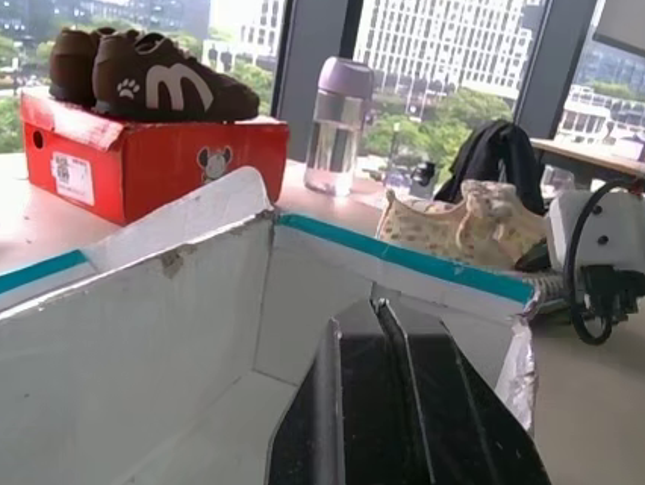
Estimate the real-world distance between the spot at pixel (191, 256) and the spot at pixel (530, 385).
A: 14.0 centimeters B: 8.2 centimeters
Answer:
A
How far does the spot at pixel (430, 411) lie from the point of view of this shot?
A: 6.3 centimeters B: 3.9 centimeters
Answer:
A
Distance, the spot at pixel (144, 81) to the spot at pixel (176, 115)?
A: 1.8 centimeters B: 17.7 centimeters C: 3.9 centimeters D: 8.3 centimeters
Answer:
C
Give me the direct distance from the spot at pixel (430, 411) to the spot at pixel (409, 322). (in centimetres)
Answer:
1.8 centimeters
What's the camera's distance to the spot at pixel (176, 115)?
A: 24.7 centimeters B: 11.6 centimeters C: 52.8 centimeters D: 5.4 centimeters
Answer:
C
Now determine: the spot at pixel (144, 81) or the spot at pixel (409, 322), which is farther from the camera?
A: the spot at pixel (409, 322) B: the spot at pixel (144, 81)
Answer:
B
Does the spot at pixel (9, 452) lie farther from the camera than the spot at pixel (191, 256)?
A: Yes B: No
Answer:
B
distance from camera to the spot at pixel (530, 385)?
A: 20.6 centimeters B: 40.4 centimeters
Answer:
A
